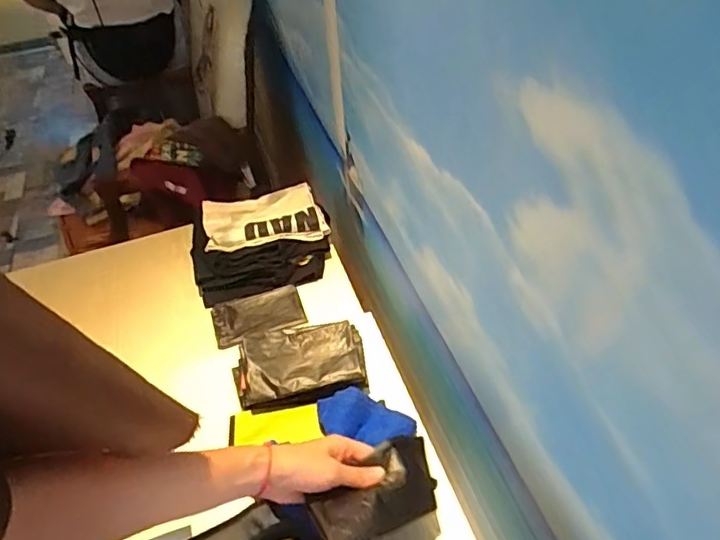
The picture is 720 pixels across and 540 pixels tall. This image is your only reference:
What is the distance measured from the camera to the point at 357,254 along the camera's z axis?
96.7cm

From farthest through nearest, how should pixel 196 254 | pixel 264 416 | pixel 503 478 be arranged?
pixel 196 254 → pixel 264 416 → pixel 503 478

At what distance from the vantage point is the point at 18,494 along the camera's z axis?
14.80 inches

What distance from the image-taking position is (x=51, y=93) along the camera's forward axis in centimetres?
192.8

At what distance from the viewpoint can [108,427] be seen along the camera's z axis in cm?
34.9

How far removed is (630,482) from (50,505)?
404 millimetres

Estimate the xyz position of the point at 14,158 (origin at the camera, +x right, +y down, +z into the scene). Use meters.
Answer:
(-1.167, -0.376, 1.911)

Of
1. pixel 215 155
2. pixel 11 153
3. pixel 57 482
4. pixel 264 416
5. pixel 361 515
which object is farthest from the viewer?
pixel 11 153

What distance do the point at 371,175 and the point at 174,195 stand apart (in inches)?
22.66

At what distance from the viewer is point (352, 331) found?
2.460 ft

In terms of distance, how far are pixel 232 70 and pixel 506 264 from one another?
96.3 centimetres

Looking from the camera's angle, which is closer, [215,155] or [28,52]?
[215,155]

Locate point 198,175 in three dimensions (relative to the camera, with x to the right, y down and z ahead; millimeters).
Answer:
(-334, -195, 1172)

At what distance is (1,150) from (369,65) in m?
1.779

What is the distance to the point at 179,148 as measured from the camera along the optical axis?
114.3cm

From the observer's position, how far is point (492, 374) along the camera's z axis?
0.588 meters

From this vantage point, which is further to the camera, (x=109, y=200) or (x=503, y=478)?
(x=109, y=200)

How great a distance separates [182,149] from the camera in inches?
45.06

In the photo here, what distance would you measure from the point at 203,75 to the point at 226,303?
634 mm

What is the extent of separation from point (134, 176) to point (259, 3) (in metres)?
0.435

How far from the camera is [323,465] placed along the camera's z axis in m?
0.545

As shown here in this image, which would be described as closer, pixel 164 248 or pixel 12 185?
pixel 164 248

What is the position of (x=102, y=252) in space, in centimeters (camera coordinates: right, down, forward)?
(-45.8, -3.1, 101.0)
